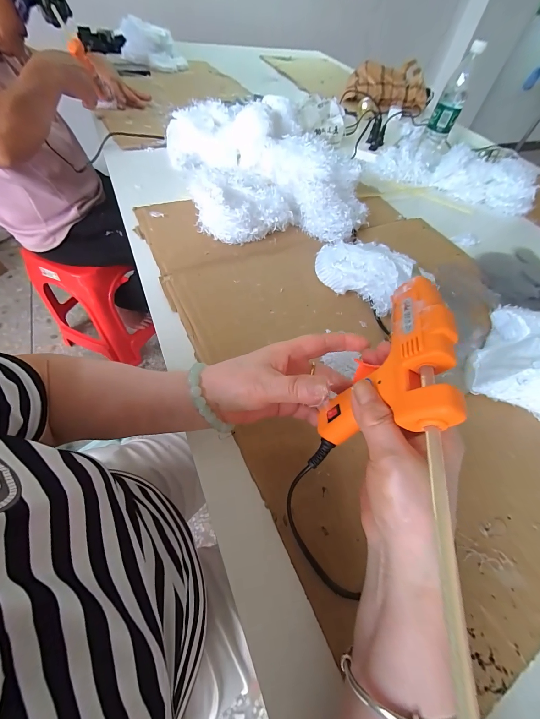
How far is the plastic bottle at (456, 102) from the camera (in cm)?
71.4
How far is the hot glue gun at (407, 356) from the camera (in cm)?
20.7
